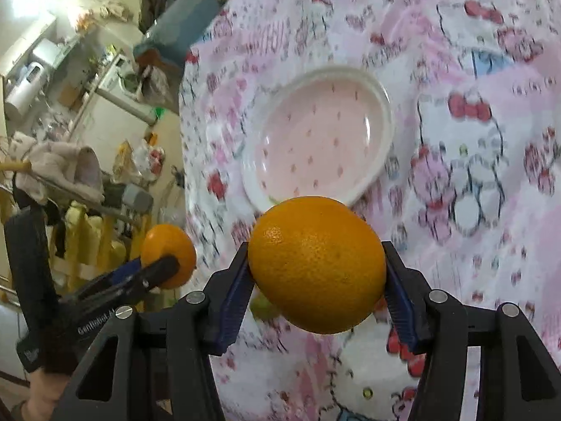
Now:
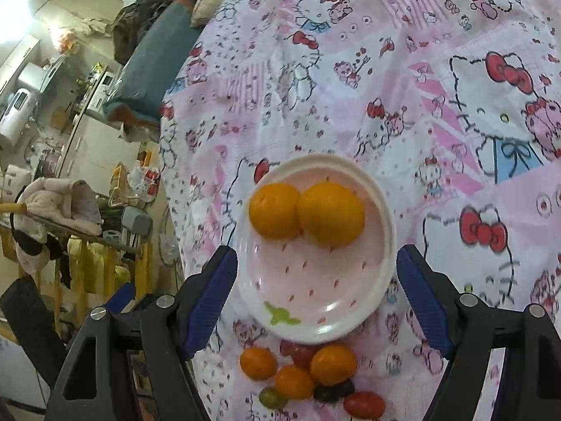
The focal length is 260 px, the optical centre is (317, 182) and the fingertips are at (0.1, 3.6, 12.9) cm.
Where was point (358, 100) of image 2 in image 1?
[363, 36]
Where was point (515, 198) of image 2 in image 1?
[494, 86]
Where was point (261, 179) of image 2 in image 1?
[274, 96]
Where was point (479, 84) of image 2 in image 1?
[459, 19]
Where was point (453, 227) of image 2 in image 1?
[442, 107]
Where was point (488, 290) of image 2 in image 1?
[482, 153]
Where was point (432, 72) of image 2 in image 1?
[422, 15]
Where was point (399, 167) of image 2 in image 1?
[396, 74]
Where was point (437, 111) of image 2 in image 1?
[426, 35]
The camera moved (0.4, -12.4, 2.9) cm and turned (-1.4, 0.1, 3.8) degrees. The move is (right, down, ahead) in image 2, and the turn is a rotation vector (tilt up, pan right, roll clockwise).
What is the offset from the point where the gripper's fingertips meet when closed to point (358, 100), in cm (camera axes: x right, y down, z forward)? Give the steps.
Match in image 1: (363, 36)
Lens distortion: too large to triangulate
Estimated depth ≈ 29.8 cm
Right of the camera ≈ 4.9 cm
Down from the camera ≈ -9.7 cm
Offset = (right, down, depth) − fingertips = (4.9, -9.7, 29.8) − (0.1, 3.6, 12.9) = (4.8, -13.3, 16.9) cm
If I closed now, would that point be between the fingertips? no
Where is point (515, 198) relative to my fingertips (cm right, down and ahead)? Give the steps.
Match in image 1: (494, 86)
Lens distortion: too large to triangulate
Estimated depth ≈ 16.8 cm
Right of the camera ≈ 16.3 cm
Down from the camera ≈ 1.3 cm
Offset = (right, down, depth) − fingertips = (16.3, 1.3, 16.8) − (0.1, 3.6, 12.9) = (16.2, -2.3, 3.9) cm
If I closed now, would that point be between the fingertips? no
